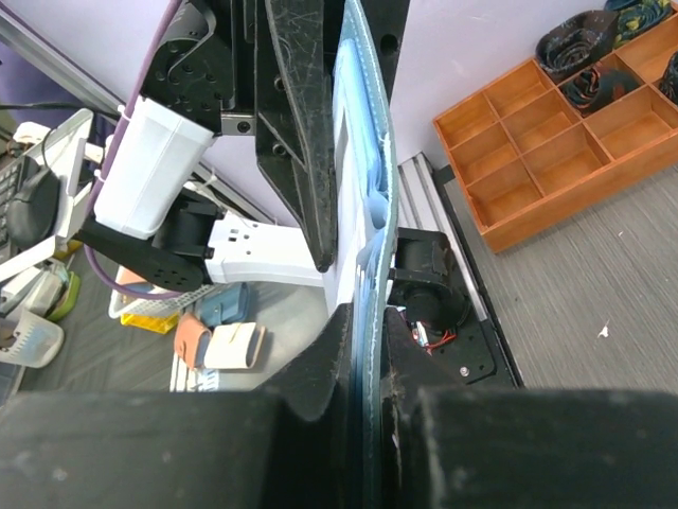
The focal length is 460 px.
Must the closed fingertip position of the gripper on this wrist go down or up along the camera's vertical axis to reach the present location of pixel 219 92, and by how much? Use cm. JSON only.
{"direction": "up", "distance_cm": 11.9}

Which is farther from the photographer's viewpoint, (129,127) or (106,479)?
(129,127)

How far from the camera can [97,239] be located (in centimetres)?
42.5

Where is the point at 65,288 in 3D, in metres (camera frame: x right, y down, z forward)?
(-2.031, 0.258, 3.557)

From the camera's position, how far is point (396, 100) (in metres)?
0.701

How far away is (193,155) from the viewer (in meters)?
0.350

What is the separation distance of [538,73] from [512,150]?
12.9cm

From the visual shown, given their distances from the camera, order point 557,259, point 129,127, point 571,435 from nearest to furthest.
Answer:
point 571,435 < point 129,127 < point 557,259

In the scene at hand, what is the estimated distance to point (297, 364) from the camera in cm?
9.5

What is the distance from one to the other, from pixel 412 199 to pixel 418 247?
255mm

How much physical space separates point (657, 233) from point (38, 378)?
3737mm

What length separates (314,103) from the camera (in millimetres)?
160

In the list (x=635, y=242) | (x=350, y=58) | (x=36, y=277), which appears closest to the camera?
(x=350, y=58)

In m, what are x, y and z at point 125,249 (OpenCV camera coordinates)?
(-0.196, -0.004, 0.438)

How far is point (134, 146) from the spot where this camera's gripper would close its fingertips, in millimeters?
273

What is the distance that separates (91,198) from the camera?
399mm

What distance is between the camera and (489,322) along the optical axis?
541mm

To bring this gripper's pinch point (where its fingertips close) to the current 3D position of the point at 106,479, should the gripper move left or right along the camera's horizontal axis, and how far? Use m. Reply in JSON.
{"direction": "left", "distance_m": 0.024}

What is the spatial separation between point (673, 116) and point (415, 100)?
347 millimetres

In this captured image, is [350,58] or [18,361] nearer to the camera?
[350,58]

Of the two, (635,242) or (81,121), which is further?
(81,121)

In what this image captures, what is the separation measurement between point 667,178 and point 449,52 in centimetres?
33.6

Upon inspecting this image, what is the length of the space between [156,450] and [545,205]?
0.563m

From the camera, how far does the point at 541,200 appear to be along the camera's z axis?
20.72 inches

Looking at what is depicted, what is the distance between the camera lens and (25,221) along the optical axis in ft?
1.770

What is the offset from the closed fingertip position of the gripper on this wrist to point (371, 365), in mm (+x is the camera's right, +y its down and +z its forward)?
(-2, 4, -51)

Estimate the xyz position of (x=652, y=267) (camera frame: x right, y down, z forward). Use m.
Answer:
(0.334, 0.014, 0.461)
